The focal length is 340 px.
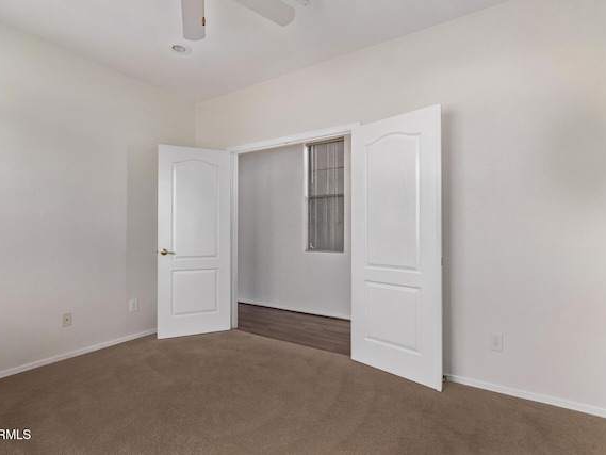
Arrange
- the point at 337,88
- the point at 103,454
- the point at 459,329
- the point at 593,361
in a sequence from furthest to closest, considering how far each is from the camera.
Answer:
1. the point at 337,88
2. the point at 459,329
3. the point at 593,361
4. the point at 103,454

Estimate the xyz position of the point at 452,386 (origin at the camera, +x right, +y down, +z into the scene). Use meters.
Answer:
(1.09, 1.17, 2.50)

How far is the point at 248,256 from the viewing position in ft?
18.1

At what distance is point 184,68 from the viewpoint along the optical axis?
336cm

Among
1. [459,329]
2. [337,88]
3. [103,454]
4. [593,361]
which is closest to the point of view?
[103,454]

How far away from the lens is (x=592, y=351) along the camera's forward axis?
7.09 feet

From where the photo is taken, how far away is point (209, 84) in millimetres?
3740

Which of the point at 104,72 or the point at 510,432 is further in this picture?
the point at 104,72

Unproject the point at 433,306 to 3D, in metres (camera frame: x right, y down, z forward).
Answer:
(0.95, 0.57, 2.46)

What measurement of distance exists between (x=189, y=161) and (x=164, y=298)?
151cm

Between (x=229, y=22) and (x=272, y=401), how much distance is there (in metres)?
2.78

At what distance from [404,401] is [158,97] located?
12.7 ft

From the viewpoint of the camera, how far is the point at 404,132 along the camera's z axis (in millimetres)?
2650

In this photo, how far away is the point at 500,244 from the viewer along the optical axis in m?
2.44

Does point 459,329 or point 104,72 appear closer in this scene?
point 459,329

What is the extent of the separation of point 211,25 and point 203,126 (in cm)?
176

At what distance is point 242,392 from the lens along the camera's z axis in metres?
2.37

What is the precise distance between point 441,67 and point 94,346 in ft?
13.1

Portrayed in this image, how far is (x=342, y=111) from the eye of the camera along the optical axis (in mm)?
3184

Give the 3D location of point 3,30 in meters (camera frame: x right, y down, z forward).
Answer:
(-2.38, -1.57, 2.63)

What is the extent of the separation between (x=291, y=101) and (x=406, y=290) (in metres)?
2.21

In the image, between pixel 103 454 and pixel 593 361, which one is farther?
pixel 593 361

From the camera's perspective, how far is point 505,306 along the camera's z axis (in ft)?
7.93
